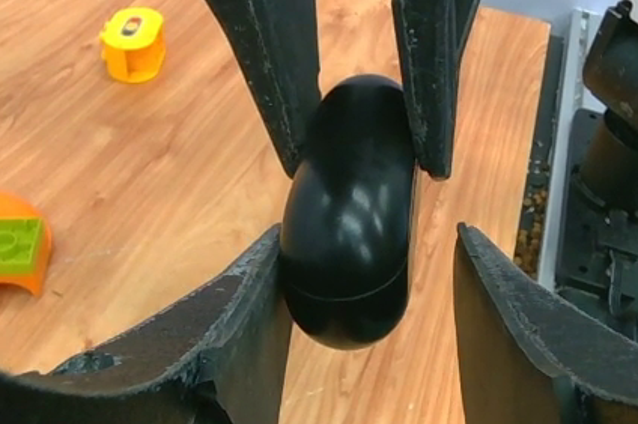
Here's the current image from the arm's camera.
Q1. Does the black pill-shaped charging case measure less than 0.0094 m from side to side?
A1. no

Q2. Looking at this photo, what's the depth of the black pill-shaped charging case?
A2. approximately 0.115 m

